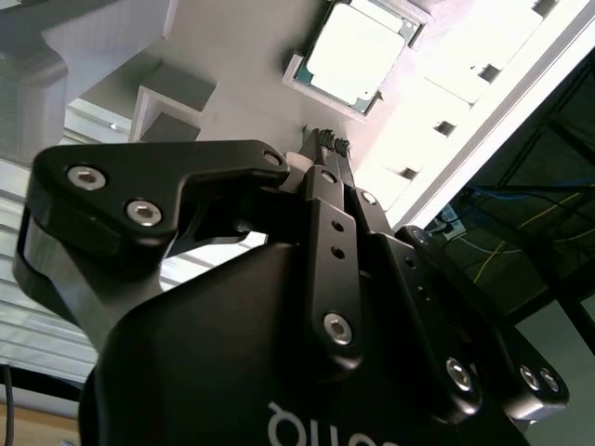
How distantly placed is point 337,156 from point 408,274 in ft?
0.245

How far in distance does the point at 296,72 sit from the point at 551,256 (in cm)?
156.6

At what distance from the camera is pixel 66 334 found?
41.0cm

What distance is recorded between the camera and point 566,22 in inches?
7.92

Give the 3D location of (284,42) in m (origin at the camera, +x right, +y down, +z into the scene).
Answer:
(-0.006, -0.101, 0.207)

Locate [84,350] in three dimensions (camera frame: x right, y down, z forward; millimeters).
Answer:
(-250, 153, 432)

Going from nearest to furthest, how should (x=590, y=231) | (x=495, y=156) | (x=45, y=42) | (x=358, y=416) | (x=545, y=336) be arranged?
(x=358, y=416) → (x=45, y=42) → (x=495, y=156) → (x=590, y=231) → (x=545, y=336)

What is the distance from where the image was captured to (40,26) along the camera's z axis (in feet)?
0.314

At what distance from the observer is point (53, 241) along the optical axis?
0.074 meters

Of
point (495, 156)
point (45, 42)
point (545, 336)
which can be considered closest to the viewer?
point (45, 42)

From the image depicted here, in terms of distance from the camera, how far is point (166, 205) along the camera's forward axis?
79 mm

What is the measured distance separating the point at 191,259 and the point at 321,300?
10.78 inches

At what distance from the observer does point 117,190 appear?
75mm

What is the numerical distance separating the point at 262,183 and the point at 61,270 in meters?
0.058

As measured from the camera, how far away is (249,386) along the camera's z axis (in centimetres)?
6.1

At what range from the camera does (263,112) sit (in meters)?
0.234

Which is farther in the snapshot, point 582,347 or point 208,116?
point 582,347

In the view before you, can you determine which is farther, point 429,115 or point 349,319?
point 429,115

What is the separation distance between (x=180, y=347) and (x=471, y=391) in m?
0.057

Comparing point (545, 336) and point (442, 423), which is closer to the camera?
point (442, 423)

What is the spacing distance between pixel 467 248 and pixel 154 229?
1490 millimetres

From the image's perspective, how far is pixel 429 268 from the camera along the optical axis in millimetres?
116

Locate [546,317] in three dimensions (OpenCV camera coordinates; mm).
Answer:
(1045, 399, 1519)
